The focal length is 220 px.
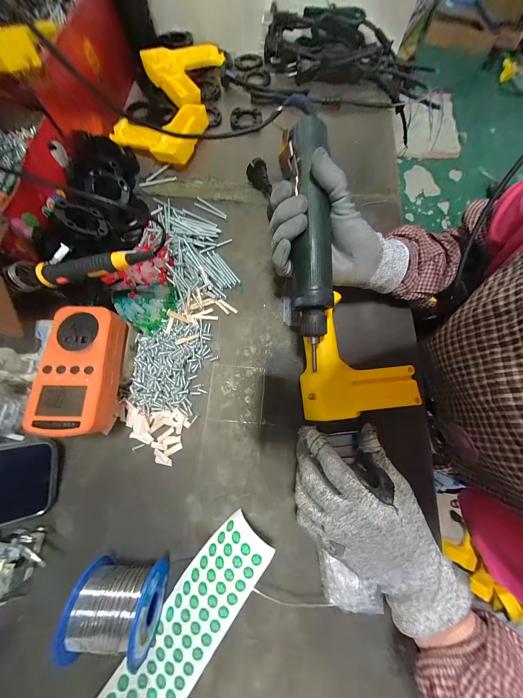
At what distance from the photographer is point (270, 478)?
25.4 centimetres

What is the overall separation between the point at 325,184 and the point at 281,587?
0.402 m

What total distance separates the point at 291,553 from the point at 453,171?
6.548ft

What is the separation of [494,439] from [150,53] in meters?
0.769

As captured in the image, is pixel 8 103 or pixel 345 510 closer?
pixel 345 510

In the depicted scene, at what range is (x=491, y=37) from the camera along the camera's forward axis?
4.565 feet

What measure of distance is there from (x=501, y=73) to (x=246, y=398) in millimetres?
2706

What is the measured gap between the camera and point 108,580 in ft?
0.657

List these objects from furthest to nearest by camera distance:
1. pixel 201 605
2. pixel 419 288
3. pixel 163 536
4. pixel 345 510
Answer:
pixel 419 288 → pixel 163 536 → pixel 201 605 → pixel 345 510

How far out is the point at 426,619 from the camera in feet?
0.559

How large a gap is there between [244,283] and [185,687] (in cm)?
41.2

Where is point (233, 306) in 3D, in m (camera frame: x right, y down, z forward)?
(-0.040, -0.060, 0.311)

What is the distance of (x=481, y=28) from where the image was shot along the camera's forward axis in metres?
1.346

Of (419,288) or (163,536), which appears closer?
(163,536)

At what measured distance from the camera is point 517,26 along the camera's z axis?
140.0cm

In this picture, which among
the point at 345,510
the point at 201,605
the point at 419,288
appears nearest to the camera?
the point at 345,510

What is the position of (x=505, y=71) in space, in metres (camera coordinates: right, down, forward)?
(1.580, -1.799, 1.439)

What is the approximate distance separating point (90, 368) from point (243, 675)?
0.323 meters

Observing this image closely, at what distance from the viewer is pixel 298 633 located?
0.218 m

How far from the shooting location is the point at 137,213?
12.92 inches

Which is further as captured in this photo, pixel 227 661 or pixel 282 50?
pixel 282 50

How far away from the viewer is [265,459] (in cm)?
26.0

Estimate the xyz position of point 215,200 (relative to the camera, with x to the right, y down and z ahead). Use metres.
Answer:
(-0.075, -0.239, 0.358)
